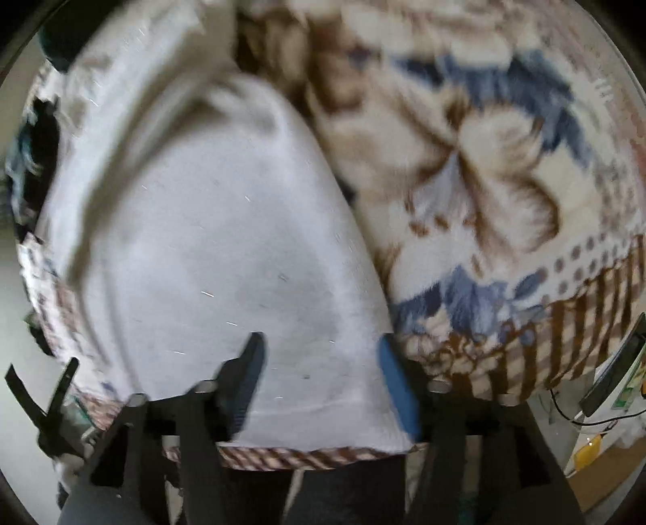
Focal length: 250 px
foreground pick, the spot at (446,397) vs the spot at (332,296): the spot at (446,397)
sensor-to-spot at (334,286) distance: 17 centimetres
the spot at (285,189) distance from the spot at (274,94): 7 centimetres
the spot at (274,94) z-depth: 14 centimetres
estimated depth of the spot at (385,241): 16 centimetres
